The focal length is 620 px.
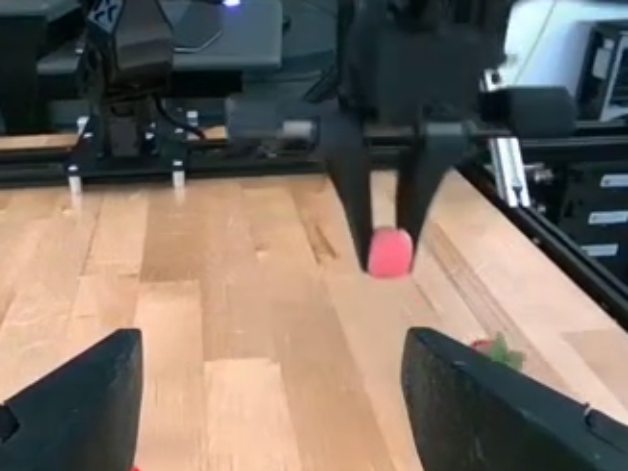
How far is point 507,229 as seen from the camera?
0.578 meters

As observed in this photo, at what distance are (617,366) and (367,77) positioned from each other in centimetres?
24.0

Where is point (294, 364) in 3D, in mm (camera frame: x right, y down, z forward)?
(-13, 80, 389)

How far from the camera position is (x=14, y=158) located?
64.5 cm

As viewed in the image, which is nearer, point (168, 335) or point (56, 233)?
point (168, 335)

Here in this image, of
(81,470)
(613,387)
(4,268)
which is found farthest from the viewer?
(4,268)

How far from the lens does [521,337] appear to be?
430mm

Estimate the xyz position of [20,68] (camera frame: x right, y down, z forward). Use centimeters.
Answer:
(-43.8, -25.1, 87.9)

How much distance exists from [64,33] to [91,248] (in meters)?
0.562

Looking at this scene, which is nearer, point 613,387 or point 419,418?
point 419,418

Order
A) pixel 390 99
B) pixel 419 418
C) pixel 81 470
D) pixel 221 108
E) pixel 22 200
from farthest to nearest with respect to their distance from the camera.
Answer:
pixel 221 108, pixel 22 200, pixel 390 99, pixel 419 418, pixel 81 470

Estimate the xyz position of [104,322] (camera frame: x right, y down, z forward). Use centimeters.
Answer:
(-14.7, 6.0, 41.7)

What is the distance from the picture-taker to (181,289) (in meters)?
0.461

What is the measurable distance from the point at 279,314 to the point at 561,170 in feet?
1.404

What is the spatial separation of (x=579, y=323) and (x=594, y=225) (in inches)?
13.56

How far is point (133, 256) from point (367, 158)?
0.246m

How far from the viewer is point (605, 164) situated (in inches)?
28.64

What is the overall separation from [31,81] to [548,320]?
78.5cm

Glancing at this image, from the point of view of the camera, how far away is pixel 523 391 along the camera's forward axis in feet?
0.277

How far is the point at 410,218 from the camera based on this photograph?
36.2 cm

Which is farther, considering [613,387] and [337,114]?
[613,387]

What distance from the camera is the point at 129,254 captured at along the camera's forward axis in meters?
0.503

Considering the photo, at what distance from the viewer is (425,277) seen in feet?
1.621
